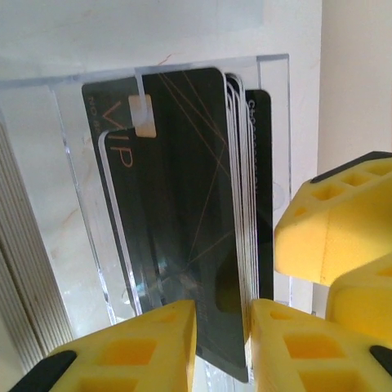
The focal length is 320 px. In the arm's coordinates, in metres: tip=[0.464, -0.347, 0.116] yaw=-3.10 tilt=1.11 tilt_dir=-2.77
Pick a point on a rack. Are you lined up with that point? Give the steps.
Rack: pixel (37, 163)
Going straight down, the gripper lands at: (222, 315)
Error right in the image ≈ 0.006 m (as if seen from straight overhead; perspective puts the point's pixel left of the landing spot)
Error up in the image ≈ 0.043 m
Image right, in the arm's axes = (cos(yaw), sin(yaw)) = (cos(-3.10), sin(-3.10)) = (-0.999, -0.042)
Image up, in the arm's axes = (-sin(yaw), cos(yaw)) = (0.042, -0.999)
Move = error right × image right + error up × image up = 0.006 × (-0.999, -0.042) + 0.043 × (0.042, -0.999) = (-0.004, -0.043) m
Target = tip + move = (0.464, -0.347) + (-0.004, -0.043) = (0.460, -0.390) m
Distance to move = √((-0.004)² + (-0.043)²) = 0.043 m
Lined up (within 0.02 m)? 0.043 ≥ 0.02, so no
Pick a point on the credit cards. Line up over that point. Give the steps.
Credit cards: pixel (183, 189)
Going straight down, the gripper lands at: (222, 315)
Error right in the image ≈ -0.007 m
Error up in the image ≈ 0.037 m
Image right, in the arm's axes = (cos(yaw), sin(yaw)) = (cos(-3.10), sin(-3.10)) = (-0.999, -0.042)
Image up, in the arm's axes = (-sin(yaw), cos(yaw)) = (0.042, -0.999)
Move = error right × image right + error up × image up = -0.007 × (-0.999, -0.042) + 0.037 × (0.042, -0.999) = (0.009, -0.037) m
Target = tip + move = (0.464, -0.347) + (0.009, -0.037) = (0.473, -0.384) m
Distance to move = √(0.009² + (-0.037)²) = 0.038 m
Lined up already (within 0.02 m)? 0.038 ≥ 0.02, so no
